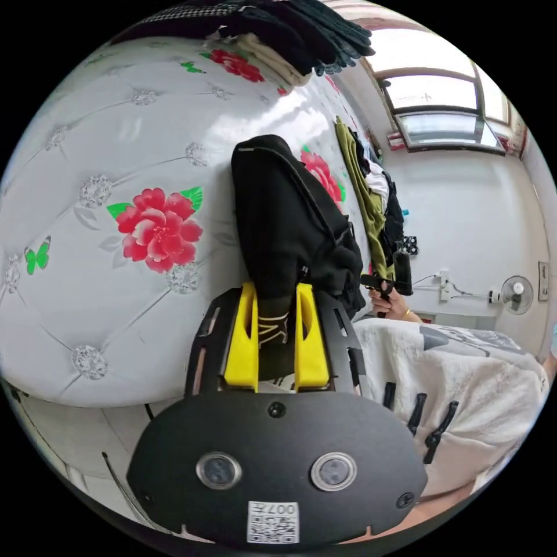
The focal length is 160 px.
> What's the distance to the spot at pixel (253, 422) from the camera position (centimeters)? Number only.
4.2
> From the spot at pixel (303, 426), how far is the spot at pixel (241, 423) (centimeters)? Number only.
2.0
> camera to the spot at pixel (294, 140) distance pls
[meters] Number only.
0.258
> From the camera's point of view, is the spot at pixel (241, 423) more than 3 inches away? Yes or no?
No.
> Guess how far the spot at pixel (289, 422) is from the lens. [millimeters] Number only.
42
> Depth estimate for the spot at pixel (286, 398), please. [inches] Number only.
1.9
